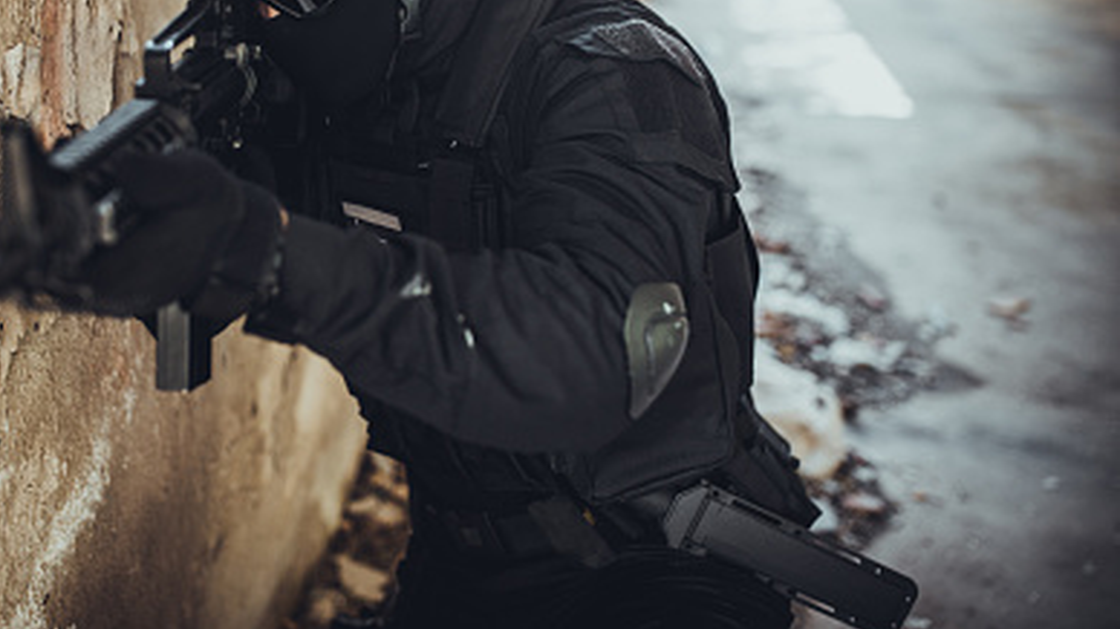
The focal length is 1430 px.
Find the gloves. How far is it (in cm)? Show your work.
Pixel: (189, 243)
Edge pixels: (82, 278), (281, 212)
Size in the image = sqrt((281 - 82)**2 + (278 - 212)**2) = 210 px
True size ~ 15.6 cm
Depth = focal length * true size / size in the image = 1430 * 15.6 / 210 = 106.2 cm
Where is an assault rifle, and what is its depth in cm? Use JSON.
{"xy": [79, 209], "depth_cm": 98.5}
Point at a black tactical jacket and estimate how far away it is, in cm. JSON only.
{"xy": [521, 240], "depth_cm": 127.4}
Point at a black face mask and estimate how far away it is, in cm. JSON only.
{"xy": [342, 38], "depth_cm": 140.4}
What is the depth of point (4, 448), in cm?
136.3
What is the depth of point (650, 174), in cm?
127.1
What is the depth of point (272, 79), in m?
1.463
